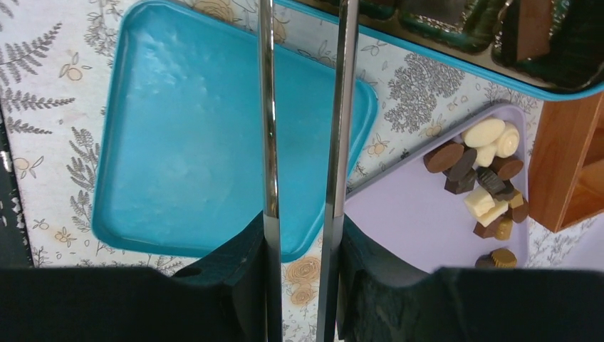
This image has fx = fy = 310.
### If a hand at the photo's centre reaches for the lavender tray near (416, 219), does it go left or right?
right

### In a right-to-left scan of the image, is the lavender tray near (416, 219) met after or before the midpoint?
before

